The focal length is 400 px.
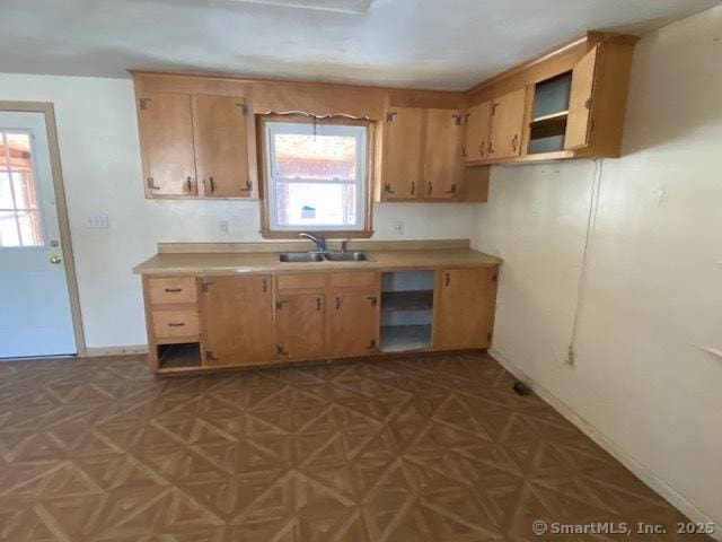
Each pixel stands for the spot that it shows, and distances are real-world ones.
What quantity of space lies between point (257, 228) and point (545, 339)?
2443 millimetres

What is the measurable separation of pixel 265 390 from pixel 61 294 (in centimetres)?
189

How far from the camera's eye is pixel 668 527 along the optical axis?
182cm

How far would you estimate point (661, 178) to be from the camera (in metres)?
1.97

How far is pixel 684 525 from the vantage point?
6.03 ft

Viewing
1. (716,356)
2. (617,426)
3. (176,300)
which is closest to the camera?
(716,356)

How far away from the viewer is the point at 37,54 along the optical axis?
98.7 inches

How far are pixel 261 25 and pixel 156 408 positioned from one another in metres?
2.40

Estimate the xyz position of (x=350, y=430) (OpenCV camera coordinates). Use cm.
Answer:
(-7, 98, 247)

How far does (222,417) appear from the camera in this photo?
2594mm

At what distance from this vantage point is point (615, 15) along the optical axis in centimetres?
183

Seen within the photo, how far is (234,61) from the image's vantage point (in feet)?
8.50

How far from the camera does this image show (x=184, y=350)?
3.33m

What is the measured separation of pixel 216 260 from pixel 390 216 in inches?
62.1

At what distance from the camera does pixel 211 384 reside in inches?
119

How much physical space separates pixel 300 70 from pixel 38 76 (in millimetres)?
1961

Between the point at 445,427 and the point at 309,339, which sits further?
the point at 309,339

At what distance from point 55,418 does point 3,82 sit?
2.43m

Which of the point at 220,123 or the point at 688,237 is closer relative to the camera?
the point at 688,237

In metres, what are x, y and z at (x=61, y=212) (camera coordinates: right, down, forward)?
(-2.33, -0.45, 3.14)

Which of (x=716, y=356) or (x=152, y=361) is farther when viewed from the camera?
(x=152, y=361)

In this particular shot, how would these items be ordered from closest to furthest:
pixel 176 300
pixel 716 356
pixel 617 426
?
pixel 716 356
pixel 617 426
pixel 176 300

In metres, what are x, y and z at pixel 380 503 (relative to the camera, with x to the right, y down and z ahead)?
(0.09, 1.10, 1.92)
